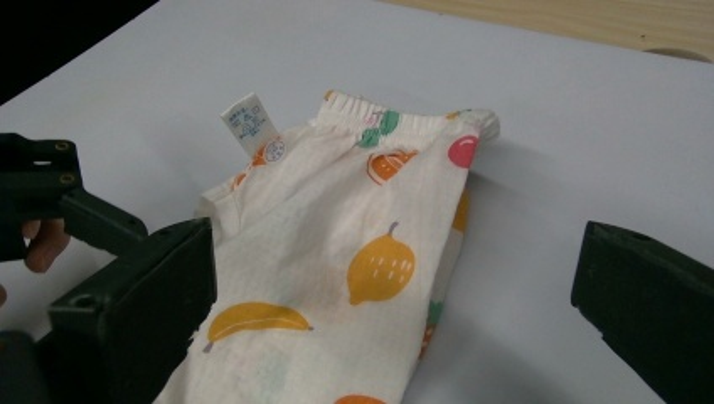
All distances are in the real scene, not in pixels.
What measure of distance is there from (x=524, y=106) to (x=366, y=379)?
16.5 cm

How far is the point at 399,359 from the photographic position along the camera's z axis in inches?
5.68

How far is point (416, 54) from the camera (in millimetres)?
262

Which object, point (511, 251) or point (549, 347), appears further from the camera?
point (511, 251)

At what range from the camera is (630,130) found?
0.177m

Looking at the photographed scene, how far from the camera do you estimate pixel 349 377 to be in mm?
146

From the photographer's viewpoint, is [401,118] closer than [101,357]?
No

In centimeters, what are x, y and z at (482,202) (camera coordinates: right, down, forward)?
(6.1, 0.0, 17.8)

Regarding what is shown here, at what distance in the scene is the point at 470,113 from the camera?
0.537 ft

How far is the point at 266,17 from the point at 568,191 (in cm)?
33.0

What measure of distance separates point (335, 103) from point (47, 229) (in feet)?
0.514

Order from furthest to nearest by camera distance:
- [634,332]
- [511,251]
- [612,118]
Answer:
1. [612,118]
2. [511,251]
3. [634,332]

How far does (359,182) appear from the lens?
0.565 ft

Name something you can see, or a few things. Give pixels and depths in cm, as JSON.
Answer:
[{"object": "cloth", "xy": [362, 261], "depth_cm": 16.1}, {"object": "care label", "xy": [250, 123], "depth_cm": 18.7}]

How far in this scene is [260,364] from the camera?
0.157 meters

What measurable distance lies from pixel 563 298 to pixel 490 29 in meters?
0.195

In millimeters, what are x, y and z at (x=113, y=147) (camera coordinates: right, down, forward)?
(-206, -46, 308)

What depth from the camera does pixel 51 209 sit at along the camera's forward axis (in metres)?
0.155
